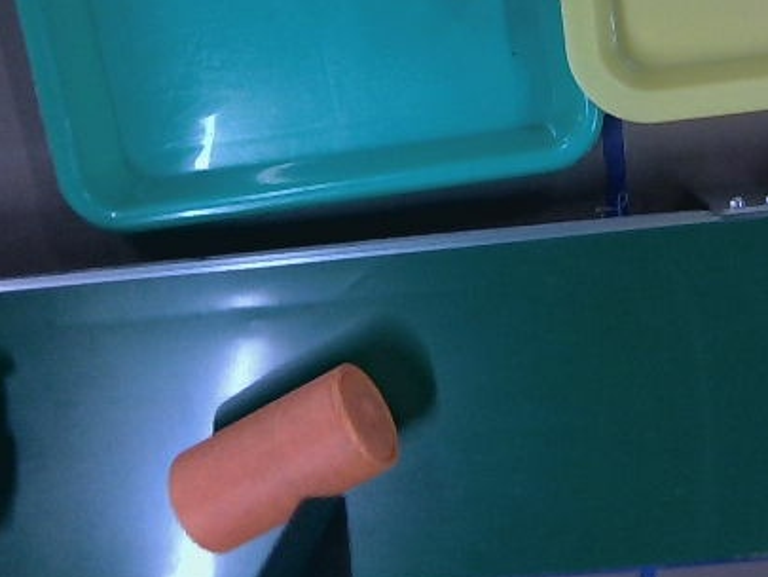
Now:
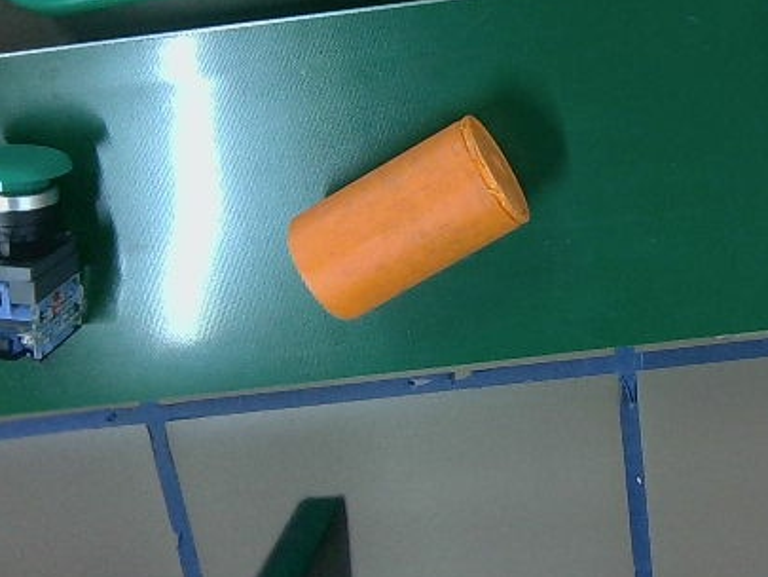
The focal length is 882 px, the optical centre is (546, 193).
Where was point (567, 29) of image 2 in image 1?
[600, 272]
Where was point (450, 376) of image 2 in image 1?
hidden
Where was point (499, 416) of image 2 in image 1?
out of view
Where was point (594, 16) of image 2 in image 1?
[624, 261]
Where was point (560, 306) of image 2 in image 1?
[587, 526]
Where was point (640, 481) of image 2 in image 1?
out of view
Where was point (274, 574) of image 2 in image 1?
on the gripper
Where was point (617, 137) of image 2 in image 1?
[644, 370]
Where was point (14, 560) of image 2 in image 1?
out of view
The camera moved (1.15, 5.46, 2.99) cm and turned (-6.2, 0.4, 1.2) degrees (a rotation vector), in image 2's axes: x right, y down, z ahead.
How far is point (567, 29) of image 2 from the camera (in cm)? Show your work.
Same point in image 1: (600, 272)
Lens distortion: small
Without the rotation = (600, 272) rotated by (6.2, -0.4, -1.2) degrees = (594, 175)
Disparity in y = 175 − 29 = 146 px
Pixels from centre = 175 − 193 = -18 px
Depth = (focal length × move down − pixels from centre × move ahead) ÷ disparity = (882 × 5.46 − (-18) × 2.99) ÷ 146 = (4815.72 − (-53.82)) ÷ 146 = 4869.54 ÷ 146 = 33.4 cm
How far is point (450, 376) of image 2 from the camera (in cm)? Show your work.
Same point in image 1: hidden, so can't triangulate
Depth by eye ≈ 44.8 cm
